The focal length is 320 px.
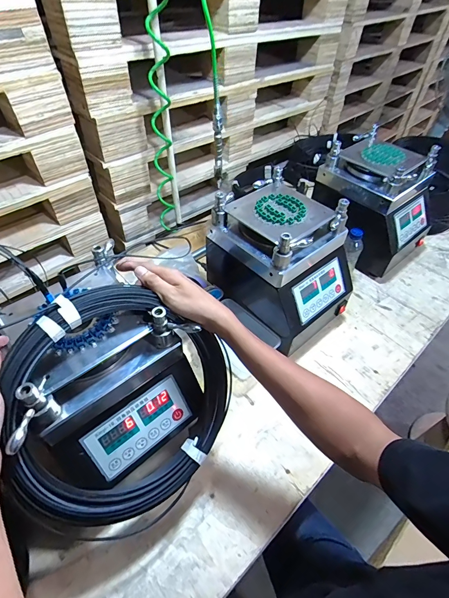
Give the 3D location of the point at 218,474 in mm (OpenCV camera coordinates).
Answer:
(-11, 314, 574)

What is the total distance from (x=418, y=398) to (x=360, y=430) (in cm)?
144.5

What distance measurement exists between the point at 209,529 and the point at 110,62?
0.982m

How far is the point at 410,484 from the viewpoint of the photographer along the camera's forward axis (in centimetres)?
30.5

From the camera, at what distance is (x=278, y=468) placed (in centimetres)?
58.7

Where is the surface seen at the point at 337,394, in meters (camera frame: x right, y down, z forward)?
(0.146, 0.124, 0.415)

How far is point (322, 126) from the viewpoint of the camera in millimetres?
1448

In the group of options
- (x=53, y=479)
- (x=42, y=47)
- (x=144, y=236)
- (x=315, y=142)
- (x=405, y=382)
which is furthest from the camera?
(x=405, y=382)

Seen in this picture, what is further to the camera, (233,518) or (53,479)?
(233,518)

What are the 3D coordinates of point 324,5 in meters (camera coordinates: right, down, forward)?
(0.345, -1.012, 1.103)

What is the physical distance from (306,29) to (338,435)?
1.230 metres

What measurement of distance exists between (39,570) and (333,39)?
1661 mm

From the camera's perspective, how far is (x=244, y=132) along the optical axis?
1151 mm

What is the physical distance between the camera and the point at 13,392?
13.77 inches

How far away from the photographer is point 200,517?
533 millimetres

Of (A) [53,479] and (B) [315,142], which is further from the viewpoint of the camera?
(B) [315,142]

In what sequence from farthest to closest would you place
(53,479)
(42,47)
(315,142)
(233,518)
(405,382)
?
(405,382)
(315,142)
(42,47)
(233,518)
(53,479)

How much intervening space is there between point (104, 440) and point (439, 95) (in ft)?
7.764

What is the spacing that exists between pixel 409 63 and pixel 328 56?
0.938m

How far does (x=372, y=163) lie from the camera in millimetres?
803

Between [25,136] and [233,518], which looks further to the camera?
[25,136]

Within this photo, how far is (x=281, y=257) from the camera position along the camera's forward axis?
583 mm

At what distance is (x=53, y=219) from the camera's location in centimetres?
93.2
